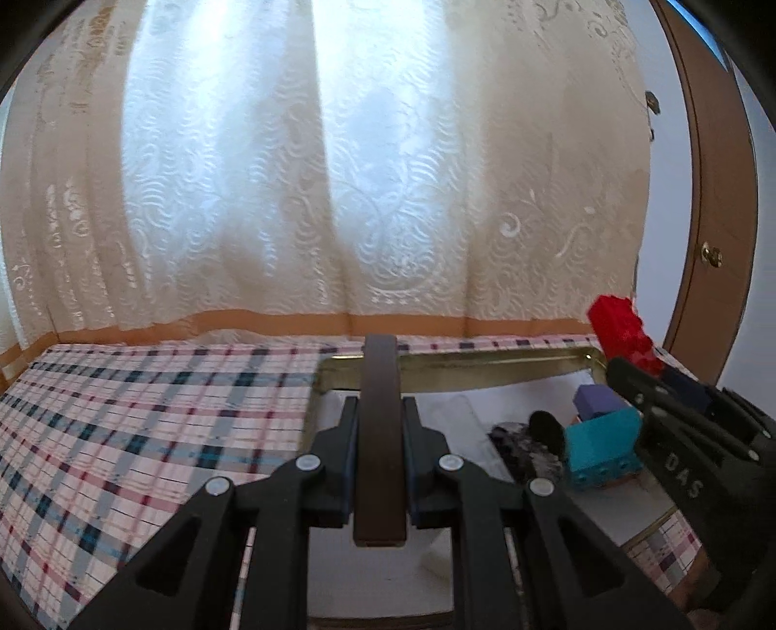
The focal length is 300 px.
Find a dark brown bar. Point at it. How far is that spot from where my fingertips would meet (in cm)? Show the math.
Where the fingertips would meet: at (379, 408), depth ≈ 13.1 cm
Dark brown bar: at (381, 493), depth ≈ 8.0 cm
Ahead = object depth - fingertip depth = 8.0 - 13.1 = -5.1 cm
Right of the fingertips ≈ 0.1 cm
Down from the fingertips ≈ 1.4 cm
Total distance = √(ahead² + right² + down²) = √((-5.1)² + 0.1² + 1.4²) = 5.3 cm
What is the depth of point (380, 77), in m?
0.219
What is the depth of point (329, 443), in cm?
8.9
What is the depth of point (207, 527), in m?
0.047
